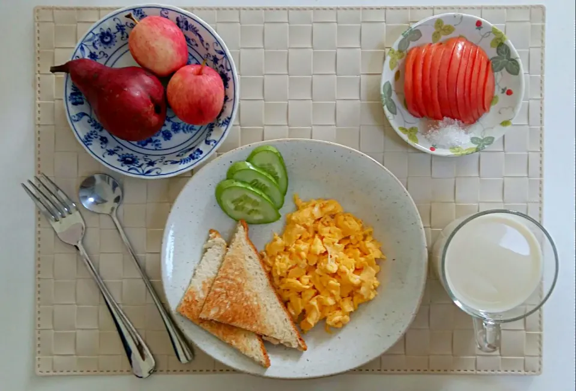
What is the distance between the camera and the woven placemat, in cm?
61.8
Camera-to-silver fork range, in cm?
61.5
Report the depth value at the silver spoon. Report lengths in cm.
61.5
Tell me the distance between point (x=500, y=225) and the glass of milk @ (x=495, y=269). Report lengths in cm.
4.0
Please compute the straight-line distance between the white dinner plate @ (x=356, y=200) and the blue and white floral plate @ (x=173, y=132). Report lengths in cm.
17.1
